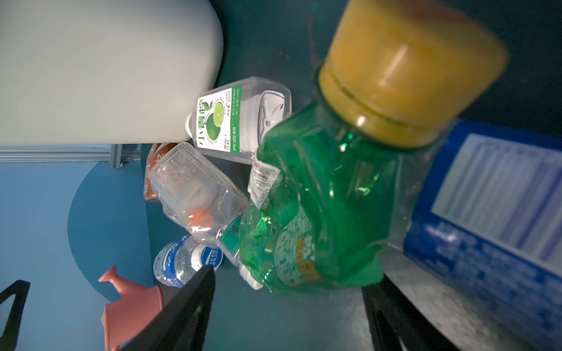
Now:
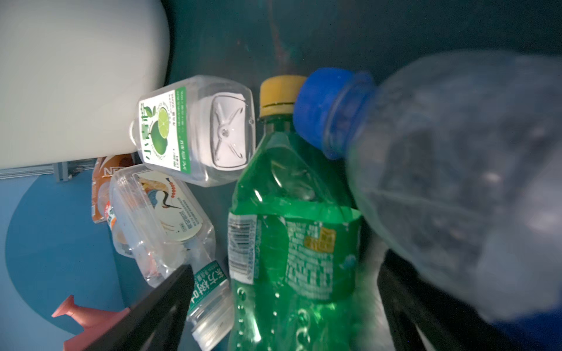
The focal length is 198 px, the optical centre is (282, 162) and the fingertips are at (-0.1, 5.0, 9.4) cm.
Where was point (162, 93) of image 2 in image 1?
[220, 91]
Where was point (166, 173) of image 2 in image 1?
[216, 155]
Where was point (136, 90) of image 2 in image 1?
[192, 91]
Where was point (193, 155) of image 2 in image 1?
[243, 139]
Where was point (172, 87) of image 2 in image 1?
[229, 86]
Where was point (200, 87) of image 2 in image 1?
[253, 86]
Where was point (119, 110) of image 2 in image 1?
[176, 106]
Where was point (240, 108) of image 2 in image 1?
[280, 105]
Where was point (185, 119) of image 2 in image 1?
[239, 110]
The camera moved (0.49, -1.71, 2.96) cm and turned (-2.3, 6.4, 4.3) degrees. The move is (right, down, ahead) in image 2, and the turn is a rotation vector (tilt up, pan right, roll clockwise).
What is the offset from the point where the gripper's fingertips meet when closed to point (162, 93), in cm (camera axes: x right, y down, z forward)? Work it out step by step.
In image 1: (220, 91)
Lens distortion: small
Without the rotation = (220, 91) rotated by (2.3, -6.4, -4.3) degrees = (188, 85)
Parallax in x = 188 − 162 = 26 px
Pixels from centre = 188 − 282 = -94 px
Depth = (focal length × move right − pixels from centre × move ahead) / parallax = (198 × 0.49 − (-94) × 2.96) / 26 = (97.02 − (-278.24)) / 26 = 375.26 / 26 = 14.4 cm
Right of the camera ≈ -8.8 cm
Down from the camera ≈ -4.7 cm
Offset = (right, down, depth) − fingertips = (-8.8, -4.7, 14.4) − (-0.1, 5.0, 9.4) = (-8.7, -9.7, 5.0) cm
Between the fingers? no
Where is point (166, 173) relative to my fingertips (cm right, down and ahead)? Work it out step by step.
In image 1: (216, 155)
Lens distortion: small
Without the rotation = (216, 155) rotated by (2.3, -6.4, -4.3) degrees = (190, 153)
Parallax in x = 190 − 166 = 24 px
Pixels from centre = 190 − 282 = -92 px
Depth = (focal length × move right − pixels from centre × move ahead) / parallax = (198 × 0.49 − (-92) × 2.96) / 24 = (97.02 − (-272.32)) / 24 = 369.34 / 24 = 15.4 cm
Right of the camera = (x − centre x) × depth / focal length = (166 − 282) × 15.4 / 198 = -9.0 cm
Down from the camera = (y − centre y) × depth / focal length = (173 − 162) × 15.4 / 198 = 0.9 cm
Offset = (right, down, depth) − fingertips = (-9.0, 0.9, 15.4) − (-0.1, 5.0, 9.4) = (-8.9, -4.1, 6.0) cm
Between the fingers? no
